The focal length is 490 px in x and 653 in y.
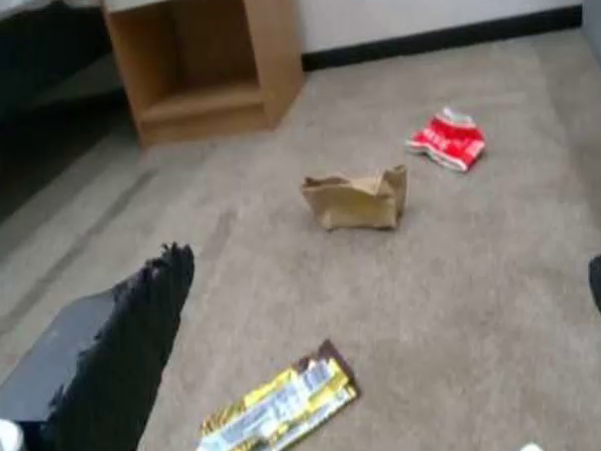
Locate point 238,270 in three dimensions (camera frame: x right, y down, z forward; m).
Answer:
(-0.101, 0.058, 0.823)

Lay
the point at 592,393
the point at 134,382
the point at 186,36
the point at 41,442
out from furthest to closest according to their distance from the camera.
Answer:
the point at 186,36 > the point at 592,393 > the point at 134,382 > the point at 41,442

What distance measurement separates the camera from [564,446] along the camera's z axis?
0.434 meters

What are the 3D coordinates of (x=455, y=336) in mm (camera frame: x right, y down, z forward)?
(195, 104, 581)

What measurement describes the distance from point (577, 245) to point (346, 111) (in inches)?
28.22

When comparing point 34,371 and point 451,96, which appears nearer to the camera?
point 34,371

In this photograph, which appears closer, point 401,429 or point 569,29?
point 401,429

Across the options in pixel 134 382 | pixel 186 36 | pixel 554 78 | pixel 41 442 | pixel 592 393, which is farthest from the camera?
pixel 186 36

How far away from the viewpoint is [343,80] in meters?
1.474

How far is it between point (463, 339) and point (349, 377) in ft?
0.481

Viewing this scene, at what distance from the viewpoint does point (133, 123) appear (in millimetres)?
1644

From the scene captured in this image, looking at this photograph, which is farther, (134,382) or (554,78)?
(554,78)

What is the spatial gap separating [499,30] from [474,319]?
3.424 feet

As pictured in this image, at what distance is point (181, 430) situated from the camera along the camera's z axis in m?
0.586

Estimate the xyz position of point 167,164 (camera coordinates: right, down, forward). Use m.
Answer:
(-0.336, -0.115, 1.287)

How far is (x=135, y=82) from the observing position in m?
1.394

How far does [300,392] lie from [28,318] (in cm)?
56.5

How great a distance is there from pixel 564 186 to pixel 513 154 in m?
0.142

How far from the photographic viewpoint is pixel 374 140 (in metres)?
1.085

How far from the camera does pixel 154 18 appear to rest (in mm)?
1489

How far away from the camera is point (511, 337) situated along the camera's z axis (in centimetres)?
55.6

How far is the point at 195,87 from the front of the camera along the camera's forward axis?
4.927 ft

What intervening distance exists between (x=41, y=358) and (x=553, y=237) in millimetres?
723
